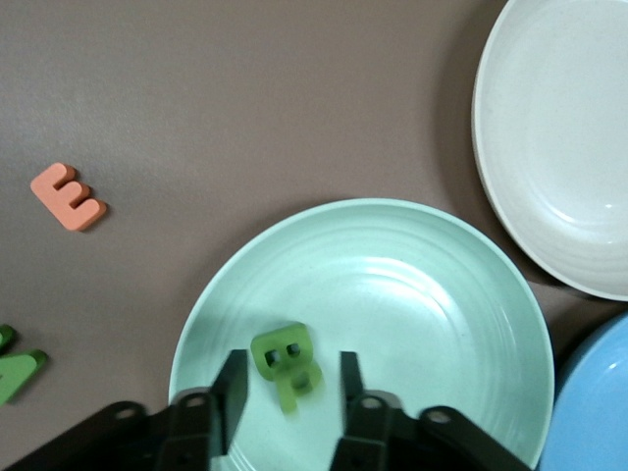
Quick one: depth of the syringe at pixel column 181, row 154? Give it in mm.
Not in view.
Where in the image can you see a plate?
column 422, row 314
